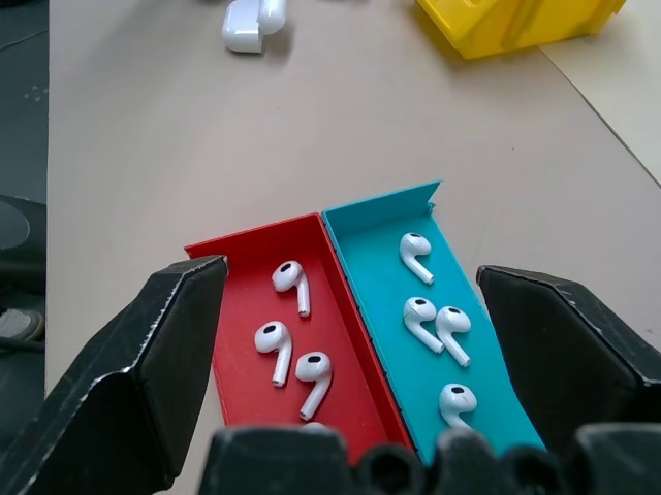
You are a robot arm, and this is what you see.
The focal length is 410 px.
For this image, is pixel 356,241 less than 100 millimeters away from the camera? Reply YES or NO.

NO

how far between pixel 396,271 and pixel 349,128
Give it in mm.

116 millimeters or so.

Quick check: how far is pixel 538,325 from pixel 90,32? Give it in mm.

406 millimeters

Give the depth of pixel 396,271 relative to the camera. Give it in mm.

Its depth is about 230 millimeters.

